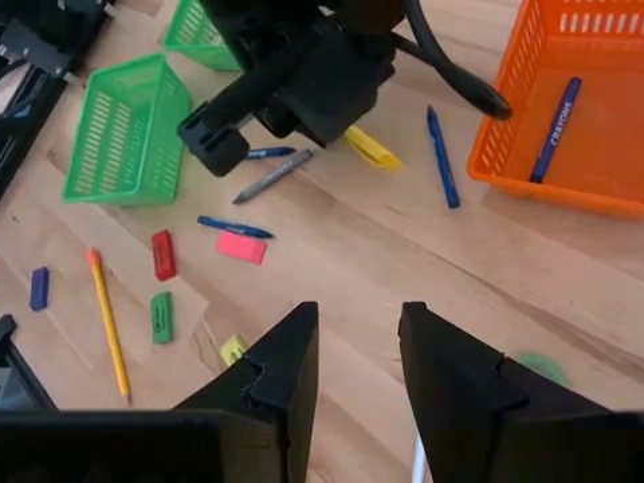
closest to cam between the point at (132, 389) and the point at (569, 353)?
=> point at (569, 353)
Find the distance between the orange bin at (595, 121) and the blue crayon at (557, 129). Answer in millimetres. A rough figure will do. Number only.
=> 24
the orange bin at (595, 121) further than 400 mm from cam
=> no
